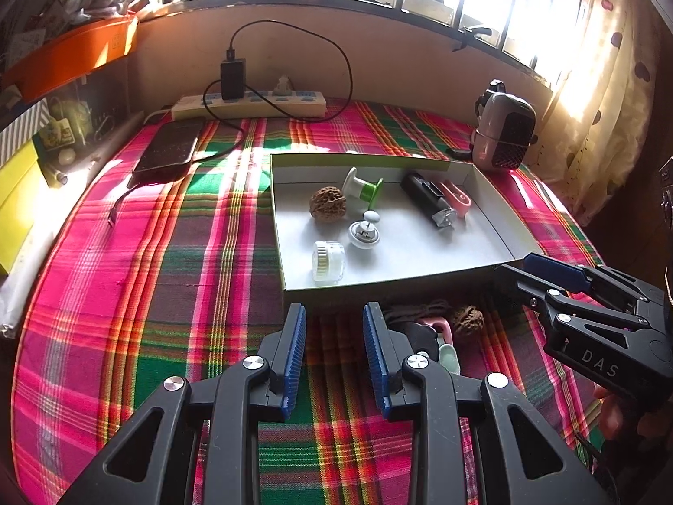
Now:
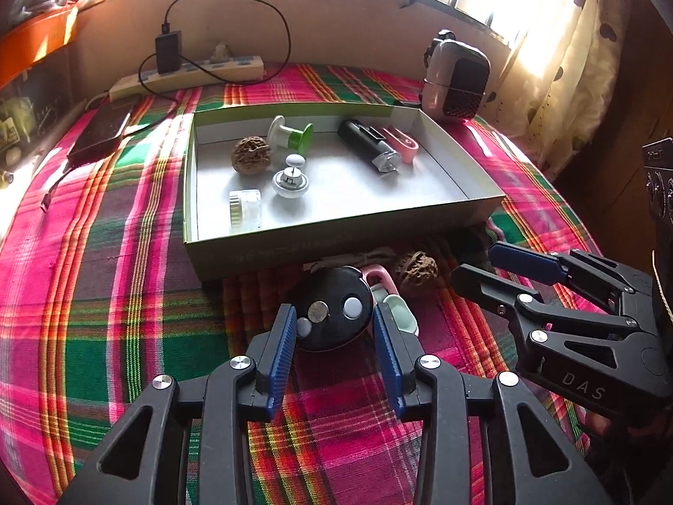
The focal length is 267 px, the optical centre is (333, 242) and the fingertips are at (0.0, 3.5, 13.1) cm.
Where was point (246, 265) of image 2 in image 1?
[328, 310]
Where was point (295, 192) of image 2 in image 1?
[368, 244]
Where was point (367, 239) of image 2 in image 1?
[430, 294]
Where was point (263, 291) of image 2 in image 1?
[340, 332]
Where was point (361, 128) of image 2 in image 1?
[423, 184]
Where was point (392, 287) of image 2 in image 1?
[449, 337]
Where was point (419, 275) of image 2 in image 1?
[469, 326]
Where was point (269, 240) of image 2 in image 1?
[354, 292]
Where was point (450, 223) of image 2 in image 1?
[497, 280]
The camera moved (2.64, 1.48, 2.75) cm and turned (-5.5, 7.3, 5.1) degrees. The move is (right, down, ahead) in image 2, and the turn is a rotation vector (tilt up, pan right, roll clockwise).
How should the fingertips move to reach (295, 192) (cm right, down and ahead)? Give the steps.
Same point in image 1: (368, 244)
Lens distortion: small
Corrected for the turn = (368, 244) rotated by (5.5, -7.3, -5.1) degrees = (333, 217)
Disparity in x = 333 - 295 = 38 px
Pixels from centre = 333 - 333 = 0 px
Depth = (focal length * move right - pixels from centre * move ahead) / disparity = (267 * 2.64 - 0 * 2.75) / 38 = (704.88 - 0) / 38 = 704.88 / 38 = 18.5 cm
Right of the camera = (x - centre x) * depth / focal length = (295 - 333) * 18.5 / 267 = -2.6 cm
Down from the camera = (y - centre y) * depth / focal length = (192 - 242) * 18.5 / 267 = -3.5 cm
Offset = (right, down, depth) - fingertips = (-2.6, -3.5, 18.5) - (0.0, 3.5, 13.1) = (-2.6, -7.0, 5.4) cm
Between the fingers? no
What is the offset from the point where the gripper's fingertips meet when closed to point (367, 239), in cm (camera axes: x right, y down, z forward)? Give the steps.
Same point in image 1: (430, 294)
Lens distortion: too large to triangulate
Estimated depth: about 16.3 cm
Right of the camera = (x - centre x) * depth / focal length = (367 - 333) * 16.3 / 267 = 2.1 cm
Down from the camera = (y - centre y) * depth / focal length = (239 - 242) * 16.3 / 267 = -0.2 cm
Offset = (right, down, depth) - fingertips = (2.1, -0.2, 16.3) - (0.0, 3.5, 13.1) = (2.1, -3.7, 3.2) cm
Between the fingers? no
